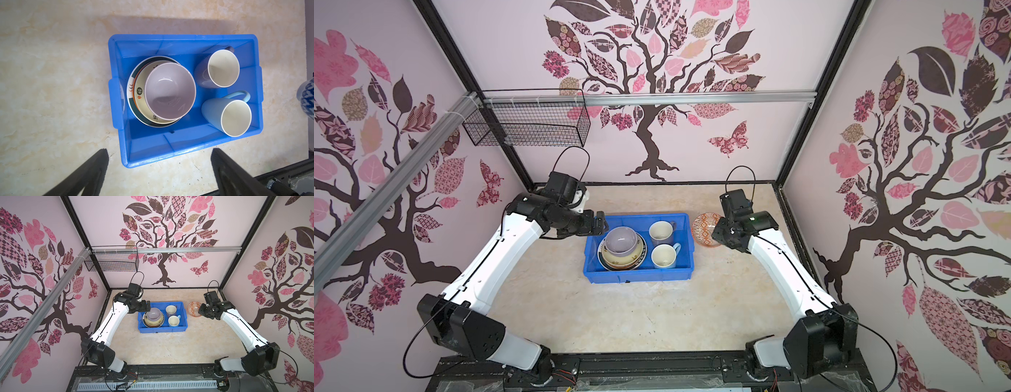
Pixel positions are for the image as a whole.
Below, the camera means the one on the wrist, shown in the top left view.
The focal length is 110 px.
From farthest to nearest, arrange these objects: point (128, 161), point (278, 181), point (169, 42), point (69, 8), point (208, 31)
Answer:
point (278, 181) > point (208, 31) > point (69, 8) > point (169, 42) > point (128, 161)

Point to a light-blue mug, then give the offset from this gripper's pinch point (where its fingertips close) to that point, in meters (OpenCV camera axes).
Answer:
(236,117), offset (0.204, 0.005, 0.193)

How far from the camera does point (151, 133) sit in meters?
0.32

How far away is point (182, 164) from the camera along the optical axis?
1.147 ft

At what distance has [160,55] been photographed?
319 mm

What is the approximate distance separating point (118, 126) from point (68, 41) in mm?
239

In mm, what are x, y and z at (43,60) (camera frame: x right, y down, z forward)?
(-272, -74, 260)

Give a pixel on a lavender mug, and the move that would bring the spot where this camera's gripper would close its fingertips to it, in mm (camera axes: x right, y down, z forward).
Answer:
(223, 68), offset (188, -121, 221)

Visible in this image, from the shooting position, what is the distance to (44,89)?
26.1 cm

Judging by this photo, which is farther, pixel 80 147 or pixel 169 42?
pixel 80 147

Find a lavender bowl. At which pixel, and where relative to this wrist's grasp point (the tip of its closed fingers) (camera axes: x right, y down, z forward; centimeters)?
[169, 90], offset (3.1, -5.9, 18.9)

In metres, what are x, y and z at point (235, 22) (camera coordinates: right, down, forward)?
(0.272, -0.235, 0.385)

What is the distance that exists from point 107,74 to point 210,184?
471 millimetres

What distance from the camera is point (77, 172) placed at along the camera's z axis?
0.221 feet

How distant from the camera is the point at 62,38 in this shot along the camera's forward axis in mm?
268

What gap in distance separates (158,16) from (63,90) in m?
0.32

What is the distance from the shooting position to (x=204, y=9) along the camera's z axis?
35.6 cm

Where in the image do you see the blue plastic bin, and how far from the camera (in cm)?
(153, 153), 23.4 cm

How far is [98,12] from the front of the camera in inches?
11.22

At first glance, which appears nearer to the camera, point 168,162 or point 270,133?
point 168,162

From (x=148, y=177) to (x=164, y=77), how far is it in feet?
0.91
